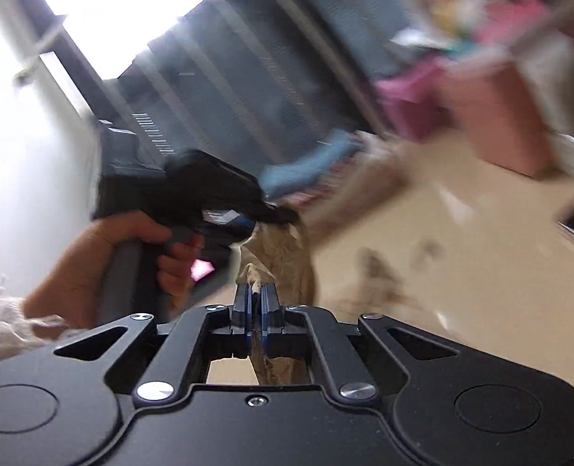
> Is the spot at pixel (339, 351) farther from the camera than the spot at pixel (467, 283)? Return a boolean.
false
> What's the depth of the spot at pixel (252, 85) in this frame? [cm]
82.9 cm or so.
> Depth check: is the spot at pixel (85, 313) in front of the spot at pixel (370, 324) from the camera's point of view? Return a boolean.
false
